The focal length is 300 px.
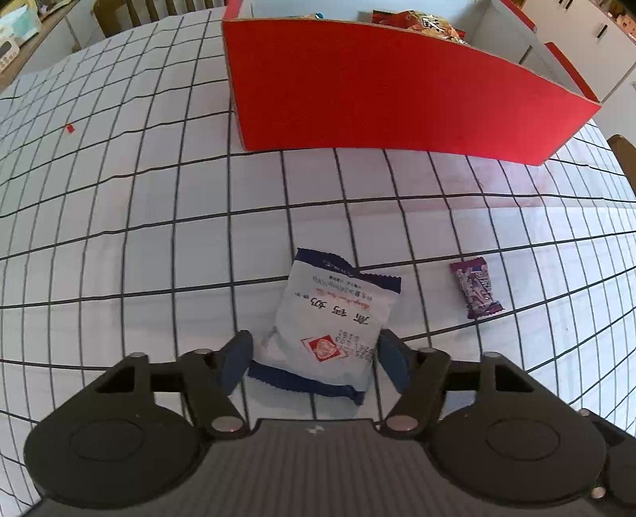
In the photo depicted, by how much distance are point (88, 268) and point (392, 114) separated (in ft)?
0.764

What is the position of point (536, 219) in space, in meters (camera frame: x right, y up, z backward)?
(0.196, 0.040, -0.206)

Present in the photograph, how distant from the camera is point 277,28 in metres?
0.103

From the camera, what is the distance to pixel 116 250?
0.172 m

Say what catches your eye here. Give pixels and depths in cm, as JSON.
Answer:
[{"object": "white cloth", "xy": [119, 198], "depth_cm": 18.4}]

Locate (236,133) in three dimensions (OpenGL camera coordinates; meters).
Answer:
(-0.059, 0.099, -0.205)

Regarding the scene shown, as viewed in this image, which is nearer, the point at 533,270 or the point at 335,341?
the point at 335,341

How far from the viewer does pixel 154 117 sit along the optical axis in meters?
0.208

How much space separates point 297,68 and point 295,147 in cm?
7.5

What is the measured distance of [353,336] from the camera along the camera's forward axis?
0.157 m

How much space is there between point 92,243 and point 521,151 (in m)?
0.357

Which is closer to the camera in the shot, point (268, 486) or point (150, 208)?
point (268, 486)

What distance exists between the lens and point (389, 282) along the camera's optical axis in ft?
0.570

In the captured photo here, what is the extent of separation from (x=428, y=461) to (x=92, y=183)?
0.880 feet

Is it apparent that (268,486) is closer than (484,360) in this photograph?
Yes

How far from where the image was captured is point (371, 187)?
0.653ft

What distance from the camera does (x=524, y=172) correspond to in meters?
0.221

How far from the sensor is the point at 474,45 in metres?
0.264
